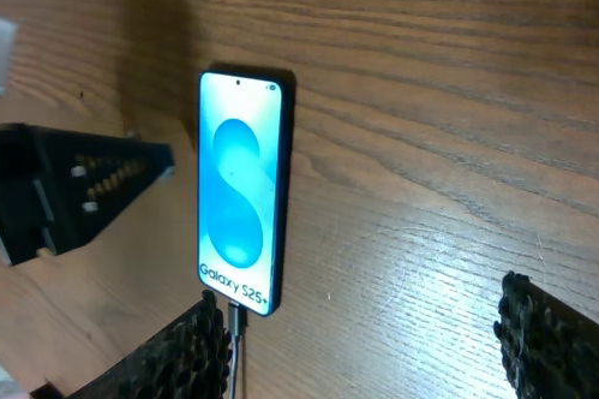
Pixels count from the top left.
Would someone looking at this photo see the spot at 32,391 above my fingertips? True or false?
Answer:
False.
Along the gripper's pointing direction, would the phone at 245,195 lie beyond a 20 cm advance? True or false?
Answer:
false
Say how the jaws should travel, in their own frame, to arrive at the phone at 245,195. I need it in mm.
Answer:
Shift 69 mm left, 43 mm down and 155 mm forward.
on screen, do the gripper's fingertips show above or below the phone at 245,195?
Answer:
The gripper's fingertips appear below the phone at 245,195 in the image.
